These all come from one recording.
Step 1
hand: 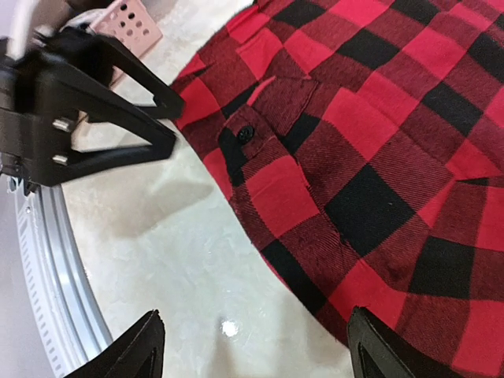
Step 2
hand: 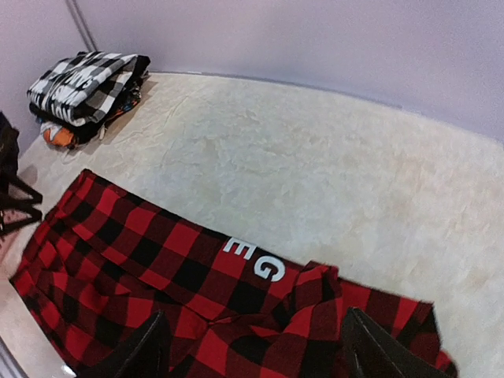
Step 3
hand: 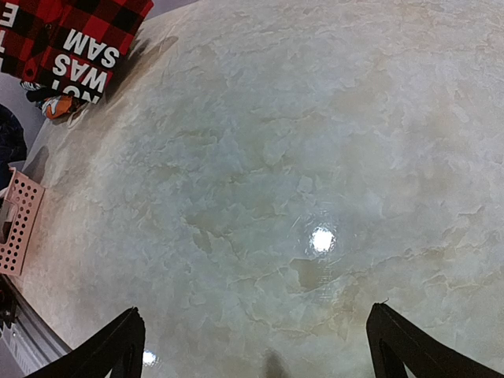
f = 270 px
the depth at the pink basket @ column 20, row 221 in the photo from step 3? About 37.4 cm from the camera.
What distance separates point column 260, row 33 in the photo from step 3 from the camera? Roughly 36.1 cm from the viewpoint.
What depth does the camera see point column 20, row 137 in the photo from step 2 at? Maybe 56.7 cm.
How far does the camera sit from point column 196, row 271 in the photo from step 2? Around 31.5 cm.
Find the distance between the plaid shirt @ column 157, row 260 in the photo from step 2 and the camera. 32.9 cm.
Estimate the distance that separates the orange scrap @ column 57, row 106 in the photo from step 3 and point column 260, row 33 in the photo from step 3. The distance is about 47.2 cm.
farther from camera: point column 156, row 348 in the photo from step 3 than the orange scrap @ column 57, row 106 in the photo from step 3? no
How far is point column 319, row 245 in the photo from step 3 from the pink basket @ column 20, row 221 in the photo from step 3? About 52.4 cm, straight-line.
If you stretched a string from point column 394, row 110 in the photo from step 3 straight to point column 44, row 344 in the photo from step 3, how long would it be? Looks like 57.8 cm.
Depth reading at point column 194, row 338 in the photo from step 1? Somewhere near 17.1 cm.
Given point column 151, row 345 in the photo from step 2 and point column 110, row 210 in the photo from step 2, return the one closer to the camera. Point column 151, row 345 in the photo from step 2, I think.
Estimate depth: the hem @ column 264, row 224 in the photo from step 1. Maybe 14.1 cm.
